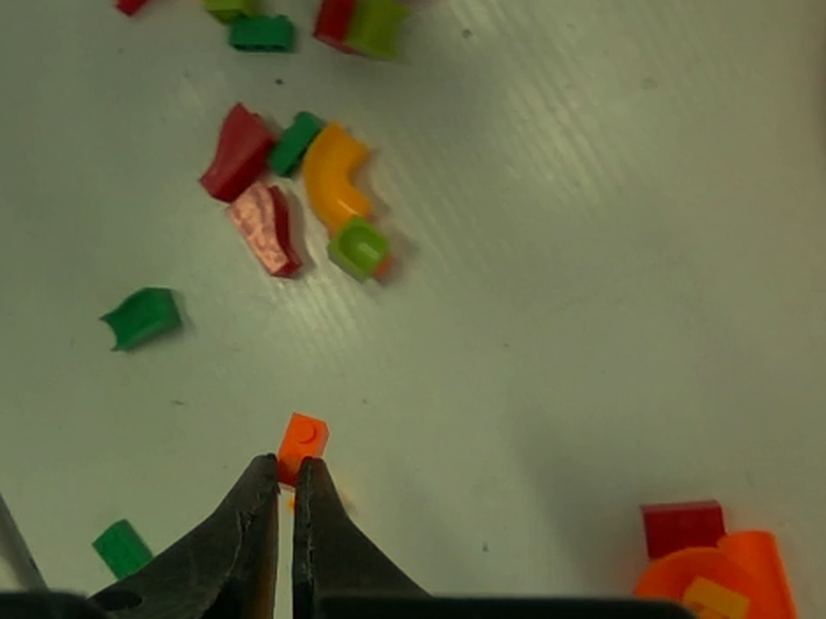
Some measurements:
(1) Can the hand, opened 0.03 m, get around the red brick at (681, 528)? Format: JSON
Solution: {"answer": true}
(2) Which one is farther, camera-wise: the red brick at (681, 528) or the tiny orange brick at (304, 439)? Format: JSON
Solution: {"answer": "red brick"}
